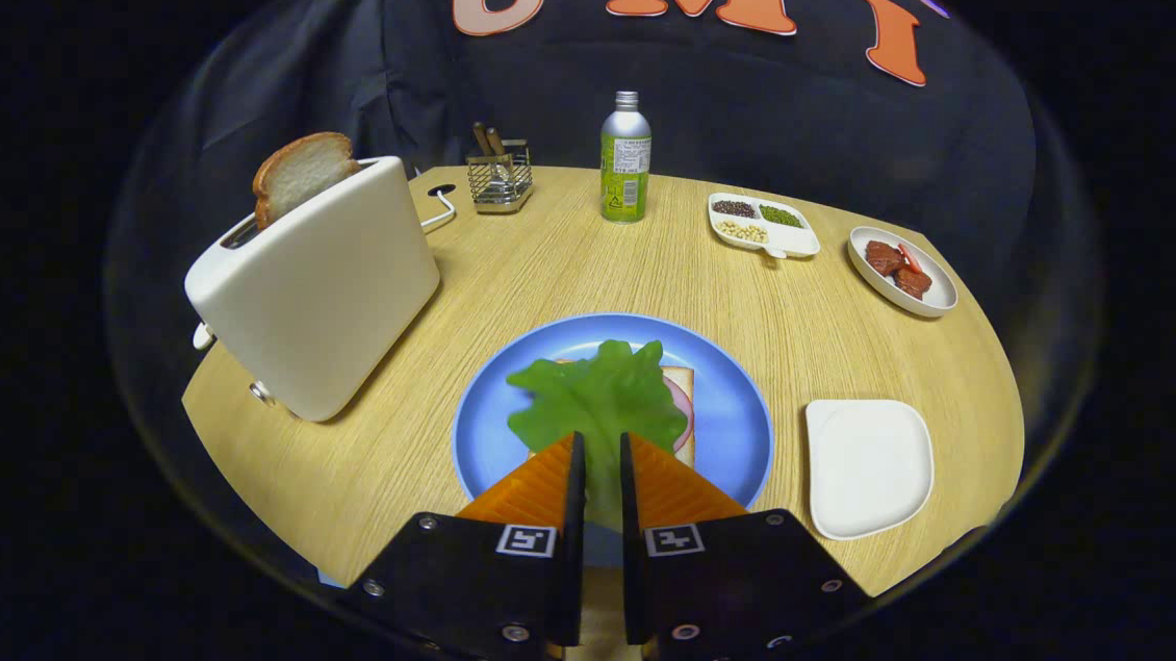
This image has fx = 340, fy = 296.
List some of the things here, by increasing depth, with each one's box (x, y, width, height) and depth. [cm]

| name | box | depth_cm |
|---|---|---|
| blue plate | [452, 313, 322, 254] | 20.2 |
| sandwich bread with ham | [662, 366, 33, 101] | 23.3 |
| brown meat piece | [866, 240, 40, 36] | 36.9 |
| green aluminum bottle | [600, 91, 51, 132] | 37.2 |
| white divided tray | [707, 193, 113, 65] | 41.8 |
| metal wire basket | [466, 139, 67, 73] | 46.3 |

